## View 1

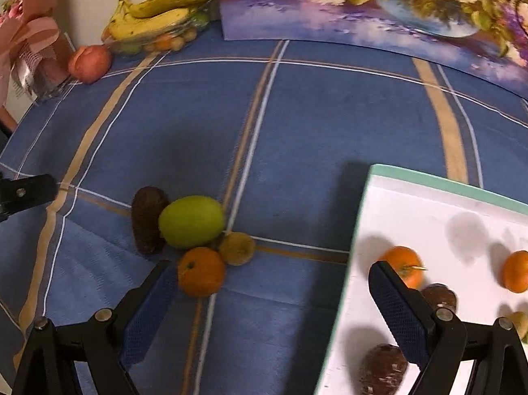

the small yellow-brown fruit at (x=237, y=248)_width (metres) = 0.025
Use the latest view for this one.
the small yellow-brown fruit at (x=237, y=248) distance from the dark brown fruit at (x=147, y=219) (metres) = 0.077
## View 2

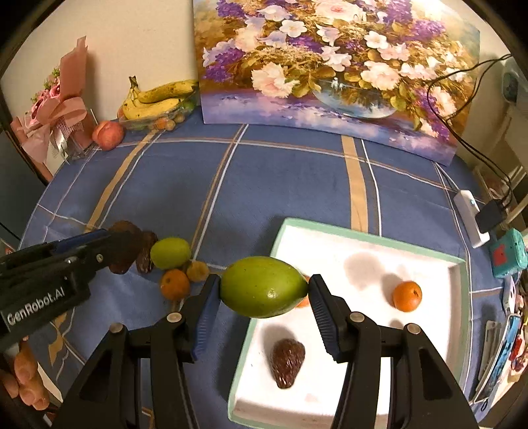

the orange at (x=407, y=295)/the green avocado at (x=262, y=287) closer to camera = green avocado
